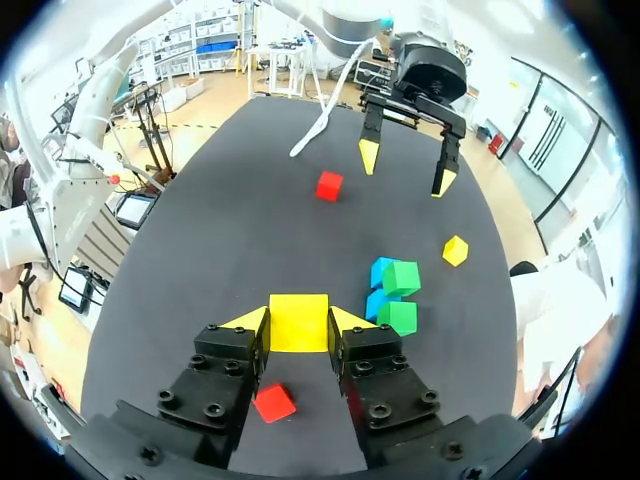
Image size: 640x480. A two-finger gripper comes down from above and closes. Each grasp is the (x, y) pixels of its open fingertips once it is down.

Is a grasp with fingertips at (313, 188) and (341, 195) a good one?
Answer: Yes

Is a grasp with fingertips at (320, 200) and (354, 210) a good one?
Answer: No

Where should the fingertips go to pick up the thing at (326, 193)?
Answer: [[312, 185], [344, 195]]

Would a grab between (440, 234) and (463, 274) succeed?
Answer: Yes

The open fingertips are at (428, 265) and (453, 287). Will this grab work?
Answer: No

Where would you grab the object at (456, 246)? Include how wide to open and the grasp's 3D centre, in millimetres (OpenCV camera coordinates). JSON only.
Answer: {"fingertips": [[441, 245], [464, 261]], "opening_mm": 53, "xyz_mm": [235, 34, 278]}

